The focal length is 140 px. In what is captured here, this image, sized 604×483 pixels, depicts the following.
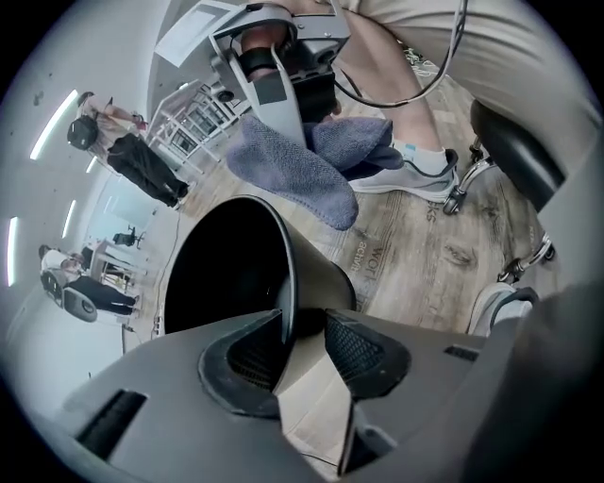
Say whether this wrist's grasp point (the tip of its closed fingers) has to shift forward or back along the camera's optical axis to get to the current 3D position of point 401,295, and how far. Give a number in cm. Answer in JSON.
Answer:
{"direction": "forward", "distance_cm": 12.9}

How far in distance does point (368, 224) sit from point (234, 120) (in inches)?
119.35

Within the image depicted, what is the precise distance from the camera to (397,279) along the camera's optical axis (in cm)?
25.3

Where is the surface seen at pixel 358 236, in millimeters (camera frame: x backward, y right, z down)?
(-327, 132, -13)

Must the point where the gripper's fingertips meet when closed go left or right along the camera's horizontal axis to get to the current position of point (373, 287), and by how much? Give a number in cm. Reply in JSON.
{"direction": "right", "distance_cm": 13.8}

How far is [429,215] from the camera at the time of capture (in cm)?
26.0

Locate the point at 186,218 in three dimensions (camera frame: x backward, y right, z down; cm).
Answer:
(-102.7, -101.1, -20.2)

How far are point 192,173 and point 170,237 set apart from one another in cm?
135.9

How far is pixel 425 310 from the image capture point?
8.15 inches

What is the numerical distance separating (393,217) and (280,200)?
0.37m

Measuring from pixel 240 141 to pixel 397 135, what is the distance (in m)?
0.28

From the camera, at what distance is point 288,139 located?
0.09 metres

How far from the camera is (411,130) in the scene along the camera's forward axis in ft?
0.58

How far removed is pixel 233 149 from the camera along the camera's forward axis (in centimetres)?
9.8

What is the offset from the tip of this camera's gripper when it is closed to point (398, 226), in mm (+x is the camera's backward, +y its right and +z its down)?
(-179, 210, -87)

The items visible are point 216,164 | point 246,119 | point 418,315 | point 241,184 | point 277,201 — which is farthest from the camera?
point 216,164

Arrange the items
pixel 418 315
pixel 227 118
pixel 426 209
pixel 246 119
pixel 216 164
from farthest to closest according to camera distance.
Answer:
pixel 227 118, pixel 216 164, pixel 426 209, pixel 418 315, pixel 246 119

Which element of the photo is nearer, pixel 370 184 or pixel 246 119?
pixel 246 119

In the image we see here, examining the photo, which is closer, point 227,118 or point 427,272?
point 427,272

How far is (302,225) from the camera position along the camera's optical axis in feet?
1.36

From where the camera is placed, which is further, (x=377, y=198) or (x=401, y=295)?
(x=377, y=198)

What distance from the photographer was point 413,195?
29.3 cm

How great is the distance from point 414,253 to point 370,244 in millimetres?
98

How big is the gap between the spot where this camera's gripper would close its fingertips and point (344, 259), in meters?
0.23

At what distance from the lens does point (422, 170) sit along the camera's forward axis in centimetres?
21.3

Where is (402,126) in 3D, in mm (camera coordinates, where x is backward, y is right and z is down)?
(-182, 178, -206)

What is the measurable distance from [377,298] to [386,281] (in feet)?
0.13
